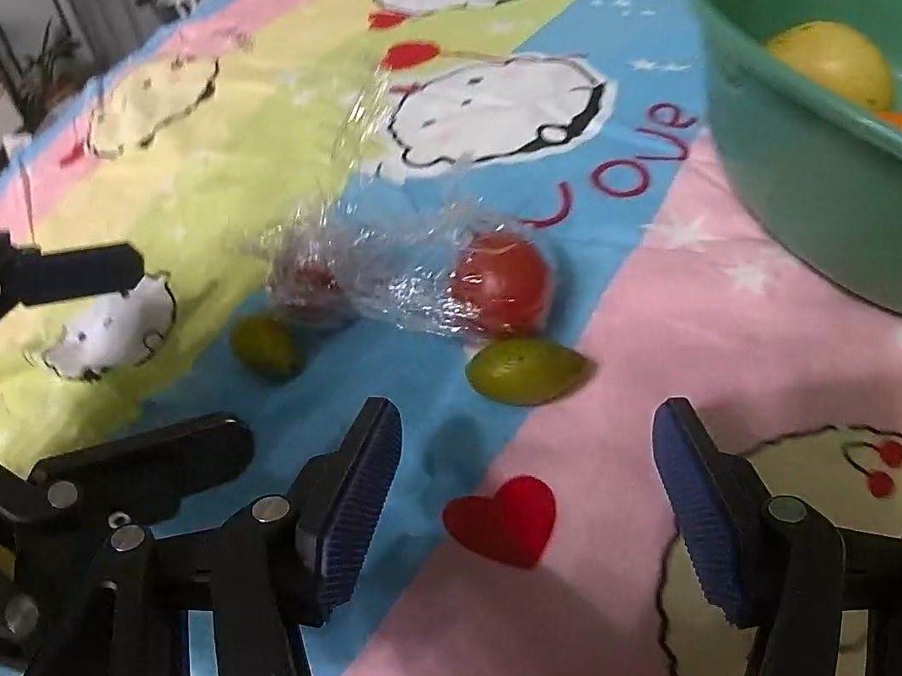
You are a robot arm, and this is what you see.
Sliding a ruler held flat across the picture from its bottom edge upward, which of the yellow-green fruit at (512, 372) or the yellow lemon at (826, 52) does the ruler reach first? the yellow-green fruit
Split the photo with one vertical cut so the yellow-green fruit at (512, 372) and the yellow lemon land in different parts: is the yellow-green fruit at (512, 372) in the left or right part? left
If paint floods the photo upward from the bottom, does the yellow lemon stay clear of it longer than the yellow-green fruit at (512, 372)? yes
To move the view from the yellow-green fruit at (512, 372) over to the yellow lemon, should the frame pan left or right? right
